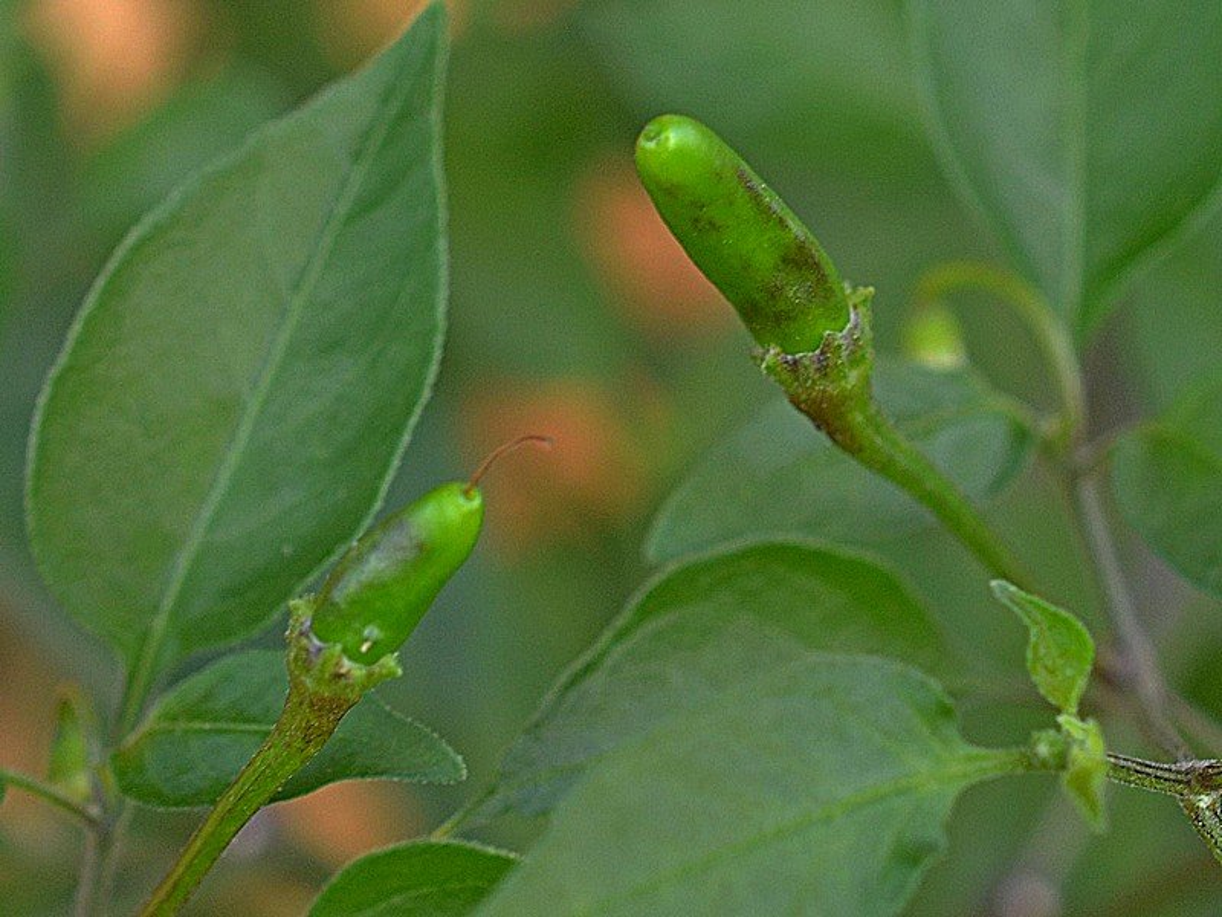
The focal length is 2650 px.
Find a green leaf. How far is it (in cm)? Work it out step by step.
Pixel: (704, 653)
Endpoints: (480, 809), (888, 570)
Size in the image = √((888 − 480)² + (809 − 570)²) = 473 px
True size ≈ 2.6 cm
Depth = focal length × true size ÷ size in the image = 2650 × 2.6 ÷ 473 = 14.6 cm
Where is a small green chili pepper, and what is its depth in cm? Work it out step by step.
Pixel: (402, 567)
Endpoints: (332, 641), (530, 436)
Size in the image = √((530 − 332)² + (641 − 436)²) = 285 px
True size ≈ 1.3 cm
Depth = focal length × true size ÷ size in the image = 2650 × 1.3 ÷ 285 = 12.1 cm
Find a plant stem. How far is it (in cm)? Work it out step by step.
Pixel: (1126, 622)
Endpoints: (1077, 479), (1178, 757)
Size in the image = √((1178 − 1077)² + (757 − 479)²) = 296 px
True size ≈ 1.8 cm
Depth = focal length × true size ÷ size in the image = 2650 × 1.8 ÷ 296 = 16.1 cm
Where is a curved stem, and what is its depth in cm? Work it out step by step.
Pixel: (931, 491)
Endpoints: (856, 419), (1028, 584)
Size in the image = √((1028 − 856)² + (584 − 419)²) = 238 px
True size ≈ 1.3 cm
Depth = focal length × true size ÷ size in the image = 2650 × 1.3 ÷ 238 = 14.5 cm
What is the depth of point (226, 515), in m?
0.149
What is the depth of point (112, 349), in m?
0.147
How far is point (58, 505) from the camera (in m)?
0.148
